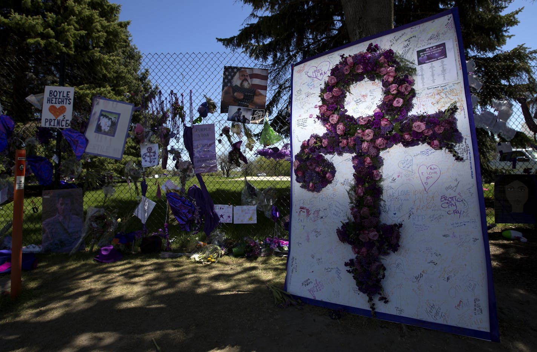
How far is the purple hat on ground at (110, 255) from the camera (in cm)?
418.8
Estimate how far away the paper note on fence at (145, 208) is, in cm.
430.9
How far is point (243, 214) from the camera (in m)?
4.453
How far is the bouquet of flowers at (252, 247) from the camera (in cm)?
433.6
